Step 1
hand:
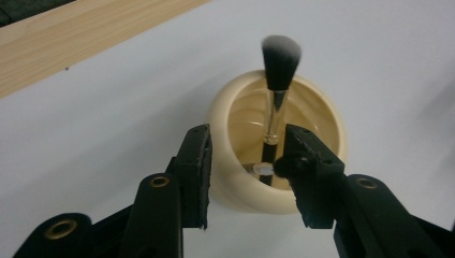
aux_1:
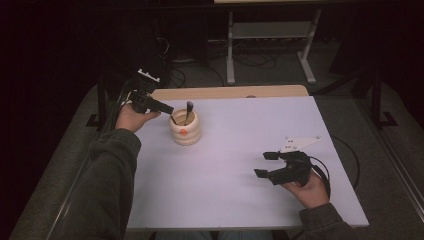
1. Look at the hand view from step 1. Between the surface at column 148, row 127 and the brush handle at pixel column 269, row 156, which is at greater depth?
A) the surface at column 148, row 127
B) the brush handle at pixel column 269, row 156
A)
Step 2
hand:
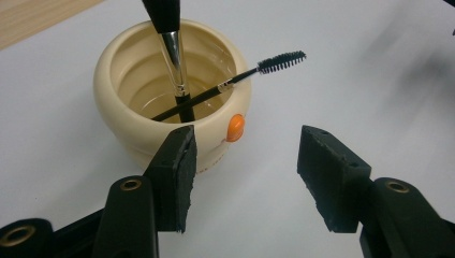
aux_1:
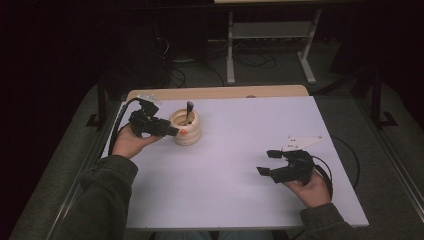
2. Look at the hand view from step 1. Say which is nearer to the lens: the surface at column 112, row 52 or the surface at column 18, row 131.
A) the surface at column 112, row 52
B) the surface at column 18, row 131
B)
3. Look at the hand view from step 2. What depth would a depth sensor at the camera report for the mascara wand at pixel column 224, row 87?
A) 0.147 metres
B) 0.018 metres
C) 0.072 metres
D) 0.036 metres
A)
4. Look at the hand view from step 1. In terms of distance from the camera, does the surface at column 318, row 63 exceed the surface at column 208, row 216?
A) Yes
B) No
A)
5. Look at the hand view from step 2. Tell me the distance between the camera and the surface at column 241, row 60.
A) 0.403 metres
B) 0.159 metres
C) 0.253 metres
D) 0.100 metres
B)
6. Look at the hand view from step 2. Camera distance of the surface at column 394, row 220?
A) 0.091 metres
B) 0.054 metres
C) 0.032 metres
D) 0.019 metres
B)
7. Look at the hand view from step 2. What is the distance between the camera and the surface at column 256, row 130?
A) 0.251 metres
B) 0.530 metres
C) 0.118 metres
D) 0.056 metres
A)
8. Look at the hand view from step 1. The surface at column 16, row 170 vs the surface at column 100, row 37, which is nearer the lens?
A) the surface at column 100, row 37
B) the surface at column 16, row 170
B)
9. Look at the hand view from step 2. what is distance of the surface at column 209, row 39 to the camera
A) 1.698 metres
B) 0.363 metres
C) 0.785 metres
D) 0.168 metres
D)
